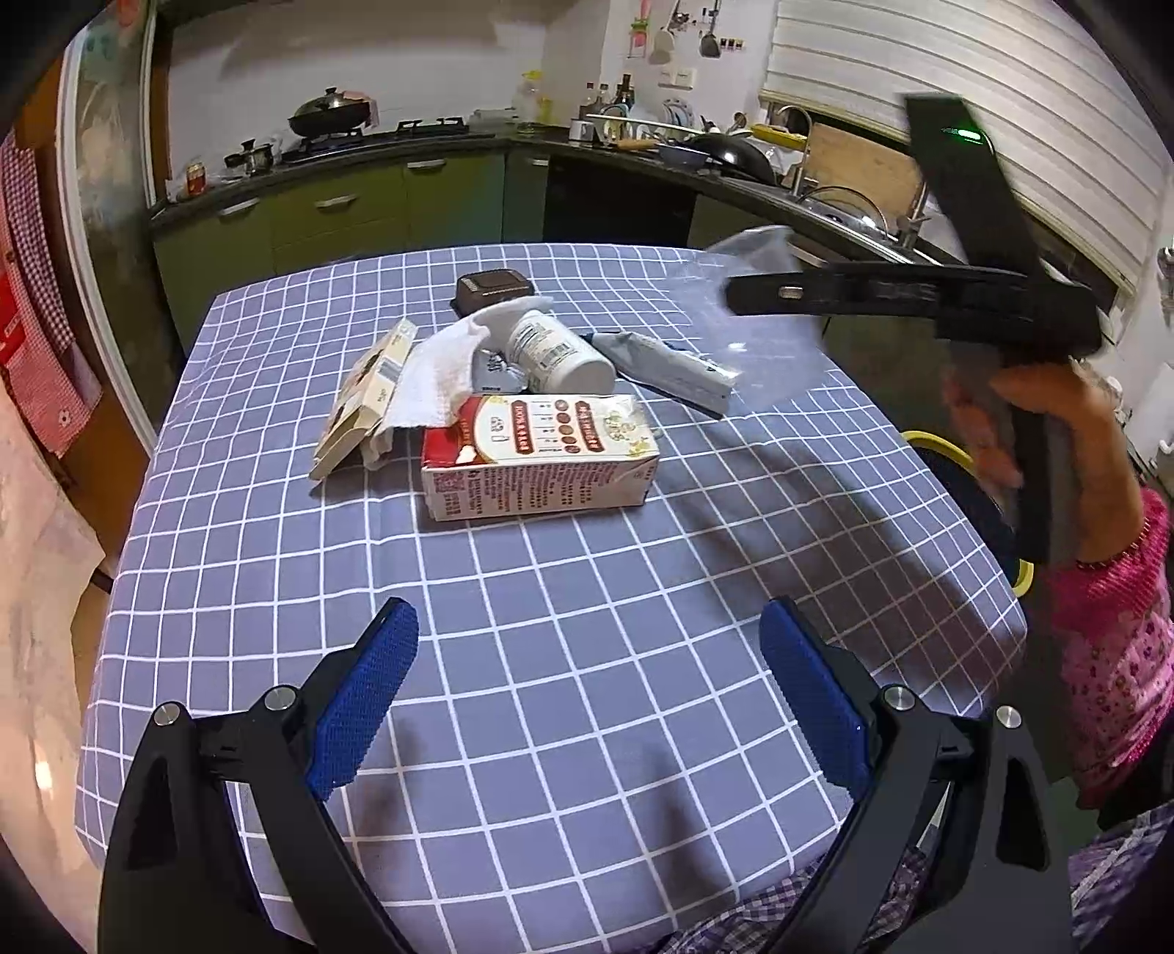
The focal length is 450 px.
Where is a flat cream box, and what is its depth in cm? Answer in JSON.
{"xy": [364, 404], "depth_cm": 20.8}
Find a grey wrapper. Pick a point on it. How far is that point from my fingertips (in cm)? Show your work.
Where the fingertips would meet: at (581, 602), depth ≈ 13.1 cm
Grey wrapper: at (668, 368), depth ≈ 30.2 cm
Ahead = object depth − fingertip depth = 30.2 − 13.1 = 17.1 cm
Right of the fingertips ≈ 6.0 cm
Down from the fingertips ≈ -11.5 cm
Straight-line distance = √(ahead² + right² + down²) = √(17.1² + 6.0² + (-11.5)²) = 21.5 cm
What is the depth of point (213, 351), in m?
0.309
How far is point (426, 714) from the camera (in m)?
0.153
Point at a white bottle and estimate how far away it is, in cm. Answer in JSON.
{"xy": [562, 353], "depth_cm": 25.5}
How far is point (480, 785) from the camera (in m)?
0.137
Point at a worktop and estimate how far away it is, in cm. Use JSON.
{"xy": [588, 661], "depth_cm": 17.8}
